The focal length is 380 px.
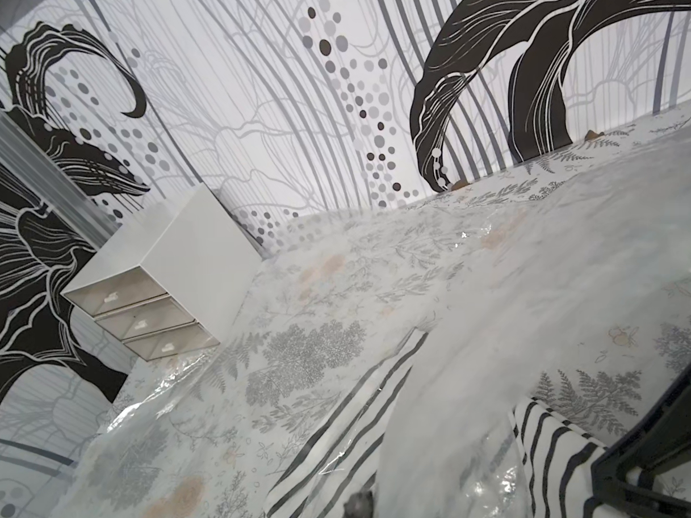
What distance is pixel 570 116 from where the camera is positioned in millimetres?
490

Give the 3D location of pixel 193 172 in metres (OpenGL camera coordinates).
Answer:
(-0.231, 0.122, -0.615)

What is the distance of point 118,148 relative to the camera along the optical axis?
0.61 m

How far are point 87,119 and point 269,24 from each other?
0.999 ft

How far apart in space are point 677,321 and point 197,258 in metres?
0.52

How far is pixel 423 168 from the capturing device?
1.836 ft

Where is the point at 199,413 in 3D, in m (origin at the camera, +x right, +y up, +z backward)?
(-0.172, -0.173, -0.453)

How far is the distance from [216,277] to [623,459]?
0.50 m

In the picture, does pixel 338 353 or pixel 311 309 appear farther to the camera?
pixel 311 309

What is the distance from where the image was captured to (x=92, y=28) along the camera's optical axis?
20.06 inches

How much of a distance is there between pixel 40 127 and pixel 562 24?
27.84 inches

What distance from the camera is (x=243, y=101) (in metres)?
0.54

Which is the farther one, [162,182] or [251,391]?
[162,182]

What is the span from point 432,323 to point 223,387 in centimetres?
26.5

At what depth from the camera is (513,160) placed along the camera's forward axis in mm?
533

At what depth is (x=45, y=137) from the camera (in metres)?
0.61

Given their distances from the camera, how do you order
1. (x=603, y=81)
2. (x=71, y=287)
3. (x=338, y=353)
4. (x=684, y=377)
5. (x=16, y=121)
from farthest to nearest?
(x=16, y=121) > (x=71, y=287) > (x=603, y=81) > (x=338, y=353) > (x=684, y=377)

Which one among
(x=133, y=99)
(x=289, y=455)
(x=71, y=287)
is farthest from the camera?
(x=133, y=99)

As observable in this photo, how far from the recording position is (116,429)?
20.11 inches

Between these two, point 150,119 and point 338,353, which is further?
point 150,119

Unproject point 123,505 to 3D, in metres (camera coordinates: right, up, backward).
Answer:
(-0.238, -0.250, -0.411)

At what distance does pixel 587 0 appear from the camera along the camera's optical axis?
16.72 inches

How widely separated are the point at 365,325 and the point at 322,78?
303 millimetres
